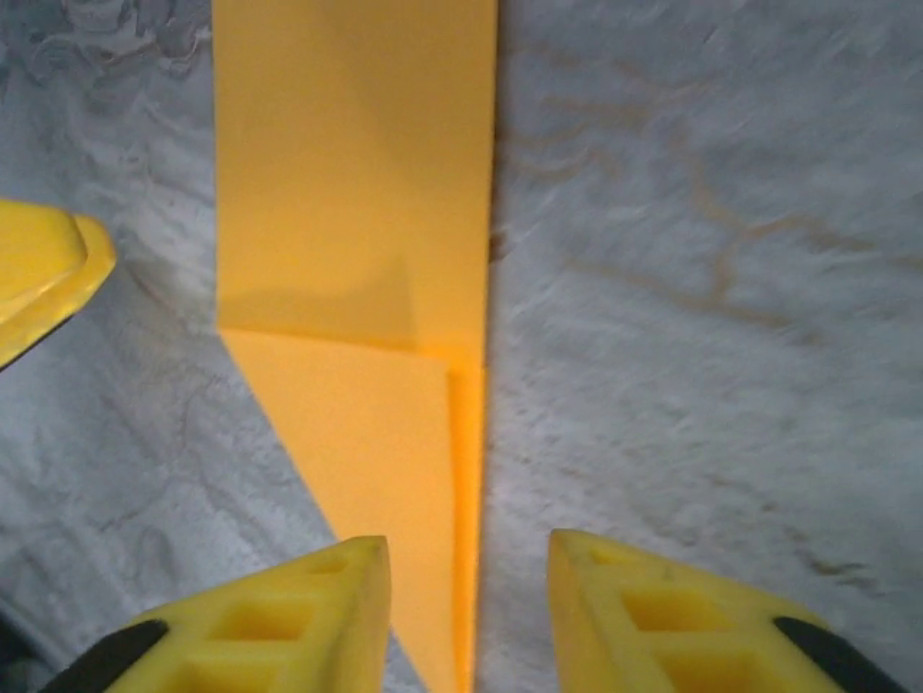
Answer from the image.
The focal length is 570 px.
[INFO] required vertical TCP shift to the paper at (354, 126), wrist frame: 62 millimetres up
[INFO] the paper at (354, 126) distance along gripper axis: 81 millimetres
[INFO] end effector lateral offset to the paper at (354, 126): 28 millimetres left
